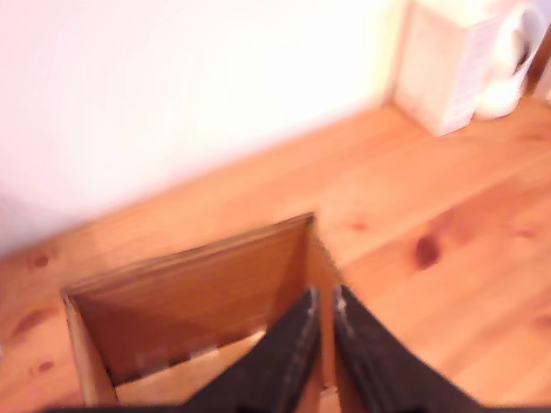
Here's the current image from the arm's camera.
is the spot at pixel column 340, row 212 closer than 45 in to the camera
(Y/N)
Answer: Y
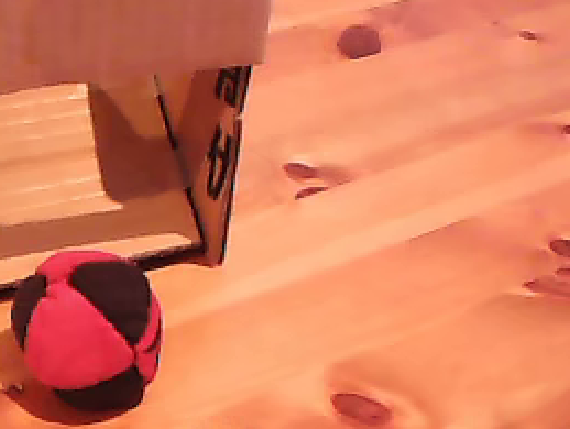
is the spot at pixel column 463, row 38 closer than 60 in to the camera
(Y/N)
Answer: Y
